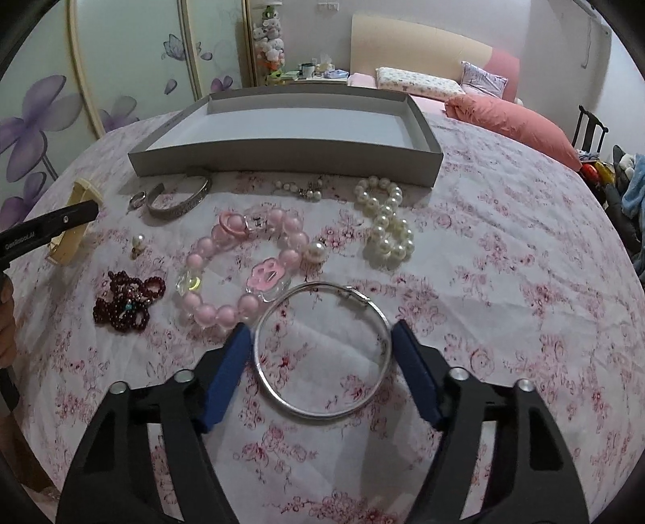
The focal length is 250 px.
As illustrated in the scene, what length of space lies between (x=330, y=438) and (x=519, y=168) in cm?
36.1

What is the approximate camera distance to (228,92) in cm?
31.3

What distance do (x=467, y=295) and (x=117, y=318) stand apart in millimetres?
220

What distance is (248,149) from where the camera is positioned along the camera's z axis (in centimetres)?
18.8

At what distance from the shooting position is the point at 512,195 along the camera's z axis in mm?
196

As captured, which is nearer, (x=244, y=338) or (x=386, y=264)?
(x=244, y=338)

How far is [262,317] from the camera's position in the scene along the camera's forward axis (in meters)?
0.124

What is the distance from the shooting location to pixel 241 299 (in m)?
0.124

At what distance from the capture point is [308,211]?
0.573ft

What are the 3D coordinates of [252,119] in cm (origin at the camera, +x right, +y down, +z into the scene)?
(-9.5, -19.4, 29.1)

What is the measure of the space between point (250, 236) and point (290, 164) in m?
0.077

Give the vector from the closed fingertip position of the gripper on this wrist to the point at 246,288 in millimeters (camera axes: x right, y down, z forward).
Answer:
(-45, -21, 8)

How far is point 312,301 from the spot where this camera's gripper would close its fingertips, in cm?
1.7

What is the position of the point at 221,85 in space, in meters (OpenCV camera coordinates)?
(-0.726, -1.271, 1.349)

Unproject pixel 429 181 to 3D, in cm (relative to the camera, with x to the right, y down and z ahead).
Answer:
(8.9, -6.7, 18.7)

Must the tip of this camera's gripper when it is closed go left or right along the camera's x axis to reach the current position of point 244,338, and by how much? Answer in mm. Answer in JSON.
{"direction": "left", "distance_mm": 37}

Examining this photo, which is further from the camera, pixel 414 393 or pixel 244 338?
pixel 244 338

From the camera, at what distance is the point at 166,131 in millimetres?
252

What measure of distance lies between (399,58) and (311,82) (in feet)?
2.433

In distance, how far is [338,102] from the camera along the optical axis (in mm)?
307

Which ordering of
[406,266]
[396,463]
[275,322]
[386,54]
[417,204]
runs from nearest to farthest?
1. [396,463]
2. [275,322]
3. [406,266]
4. [417,204]
5. [386,54]

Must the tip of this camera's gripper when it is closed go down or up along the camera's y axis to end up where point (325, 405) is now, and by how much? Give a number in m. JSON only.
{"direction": "down", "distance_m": 0.028}

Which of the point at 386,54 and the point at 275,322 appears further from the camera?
the point at 386,54

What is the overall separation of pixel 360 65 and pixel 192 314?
2141mm

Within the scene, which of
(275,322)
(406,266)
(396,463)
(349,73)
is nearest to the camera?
(396,463)

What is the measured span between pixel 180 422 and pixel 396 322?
4.25 inches

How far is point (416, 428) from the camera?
0.089 m
